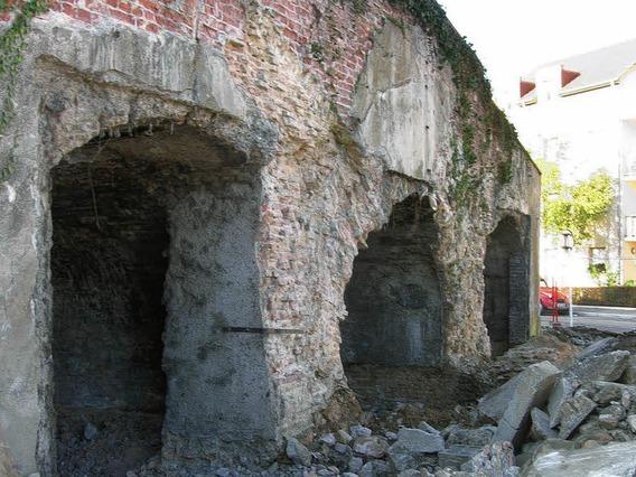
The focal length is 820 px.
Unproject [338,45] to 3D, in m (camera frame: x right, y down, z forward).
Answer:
(0.19, -1.78, 7.52)

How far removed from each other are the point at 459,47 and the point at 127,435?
20.6ft

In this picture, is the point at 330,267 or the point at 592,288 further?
the point at 592,288

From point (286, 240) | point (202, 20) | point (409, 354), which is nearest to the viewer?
point (202, 20)

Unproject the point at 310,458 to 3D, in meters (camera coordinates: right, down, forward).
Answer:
(-0.06, 1.74, 6.47)

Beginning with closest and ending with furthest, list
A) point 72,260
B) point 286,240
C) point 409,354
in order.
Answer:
point 286,240, point 72,260, point 409,354

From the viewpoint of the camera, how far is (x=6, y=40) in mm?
4331

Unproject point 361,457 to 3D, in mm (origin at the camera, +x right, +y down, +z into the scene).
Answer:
(362, 1836, 6865)

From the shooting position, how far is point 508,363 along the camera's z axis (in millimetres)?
11507

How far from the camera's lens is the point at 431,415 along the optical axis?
8929mm

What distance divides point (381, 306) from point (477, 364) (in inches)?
59.1

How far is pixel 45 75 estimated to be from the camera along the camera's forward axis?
4663 mm

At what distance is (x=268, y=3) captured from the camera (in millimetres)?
6478

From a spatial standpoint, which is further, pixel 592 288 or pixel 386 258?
pixel 592 288

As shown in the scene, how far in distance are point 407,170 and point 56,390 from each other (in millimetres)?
4254

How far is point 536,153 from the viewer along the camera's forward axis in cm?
3746

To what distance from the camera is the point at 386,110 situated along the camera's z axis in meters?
8.32

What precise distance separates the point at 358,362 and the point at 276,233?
4616 millimetres

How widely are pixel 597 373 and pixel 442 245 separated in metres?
2.79

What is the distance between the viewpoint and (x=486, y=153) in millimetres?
11482

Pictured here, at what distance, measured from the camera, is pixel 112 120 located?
16.9 feet

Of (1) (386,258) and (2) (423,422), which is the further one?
(1) (386,258)

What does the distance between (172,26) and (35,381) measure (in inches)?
97.7
